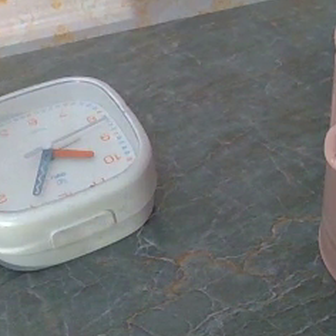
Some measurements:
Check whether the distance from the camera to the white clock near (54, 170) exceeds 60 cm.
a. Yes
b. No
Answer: b
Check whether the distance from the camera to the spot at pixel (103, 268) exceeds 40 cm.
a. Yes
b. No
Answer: b
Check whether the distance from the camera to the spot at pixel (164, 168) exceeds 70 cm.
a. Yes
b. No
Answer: b
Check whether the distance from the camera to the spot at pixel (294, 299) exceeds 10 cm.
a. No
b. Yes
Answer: b
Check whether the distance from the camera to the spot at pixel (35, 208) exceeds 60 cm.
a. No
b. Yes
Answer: a
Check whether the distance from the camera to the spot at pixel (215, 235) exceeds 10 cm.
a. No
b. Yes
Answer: b
